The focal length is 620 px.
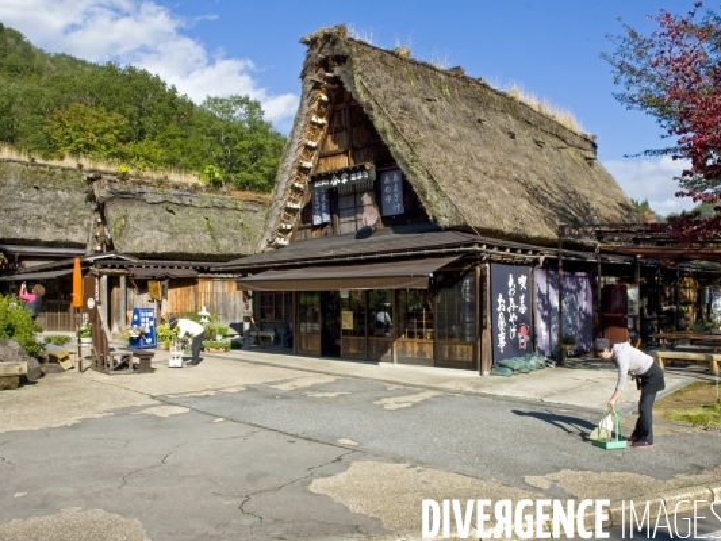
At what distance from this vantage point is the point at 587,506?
209 inches

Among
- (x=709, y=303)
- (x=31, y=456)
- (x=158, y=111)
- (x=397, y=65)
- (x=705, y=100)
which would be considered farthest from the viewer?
(x=158, y=111)

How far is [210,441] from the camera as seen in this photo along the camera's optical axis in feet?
25.9

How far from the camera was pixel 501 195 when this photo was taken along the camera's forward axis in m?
15.6

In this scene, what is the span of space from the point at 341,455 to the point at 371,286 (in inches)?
255

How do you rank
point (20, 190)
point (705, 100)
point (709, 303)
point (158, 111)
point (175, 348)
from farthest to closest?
point (158, 111)
point (20, 190)
point (709, 303)
point (175, 348)
point (705, 100)

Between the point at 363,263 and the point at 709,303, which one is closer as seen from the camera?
the point at 363,263

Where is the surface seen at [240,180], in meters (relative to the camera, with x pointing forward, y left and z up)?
(49.81, 9.58, 7.17)

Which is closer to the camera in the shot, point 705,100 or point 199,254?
point 705,100

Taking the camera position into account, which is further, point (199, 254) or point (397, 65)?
point (199, 254)

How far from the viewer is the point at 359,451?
7.37 meters

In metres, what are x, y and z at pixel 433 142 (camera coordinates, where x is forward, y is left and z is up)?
(15.74, -1.85, 3.23)

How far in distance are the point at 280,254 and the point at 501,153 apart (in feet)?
23.3

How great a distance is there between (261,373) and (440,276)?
4652mm

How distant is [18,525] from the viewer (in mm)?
4978

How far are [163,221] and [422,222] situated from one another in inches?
572

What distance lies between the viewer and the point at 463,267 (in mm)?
13685

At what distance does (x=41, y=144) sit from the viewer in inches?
1776

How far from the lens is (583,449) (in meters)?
7.32

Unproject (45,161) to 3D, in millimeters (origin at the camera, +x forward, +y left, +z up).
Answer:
(31363, 15745, 5443)

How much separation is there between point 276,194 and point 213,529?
586 inches

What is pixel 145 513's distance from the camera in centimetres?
526

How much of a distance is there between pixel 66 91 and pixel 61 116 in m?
6.34
